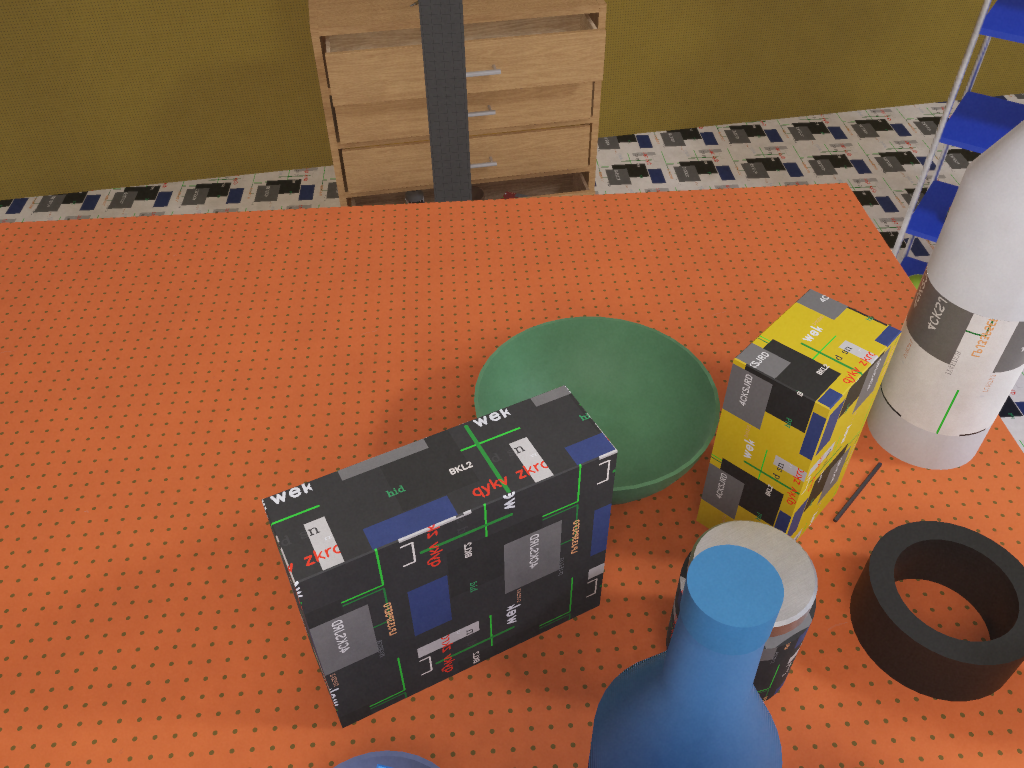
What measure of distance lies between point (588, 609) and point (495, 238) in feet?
1.492

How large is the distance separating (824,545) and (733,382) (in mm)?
175

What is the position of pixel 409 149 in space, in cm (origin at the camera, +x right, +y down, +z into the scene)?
(-24.7, -56.4, 208.2)

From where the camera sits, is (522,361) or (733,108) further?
(733,108)

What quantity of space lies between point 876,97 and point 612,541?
285.6cm

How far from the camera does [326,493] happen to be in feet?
1.542

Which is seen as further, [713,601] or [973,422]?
[973,422]

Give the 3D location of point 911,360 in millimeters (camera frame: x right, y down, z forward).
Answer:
(300, -18, 650)

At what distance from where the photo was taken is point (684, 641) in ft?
0.936

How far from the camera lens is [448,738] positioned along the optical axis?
54.1 cm

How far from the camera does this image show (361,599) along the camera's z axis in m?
0.465

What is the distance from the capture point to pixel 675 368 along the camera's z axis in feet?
2.329

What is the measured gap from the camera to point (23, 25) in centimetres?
233.1

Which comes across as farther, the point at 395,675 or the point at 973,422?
the point at 973,422

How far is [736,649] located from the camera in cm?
27.0

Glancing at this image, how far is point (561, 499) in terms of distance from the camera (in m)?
0.496

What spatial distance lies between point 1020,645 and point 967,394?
185 millimetres
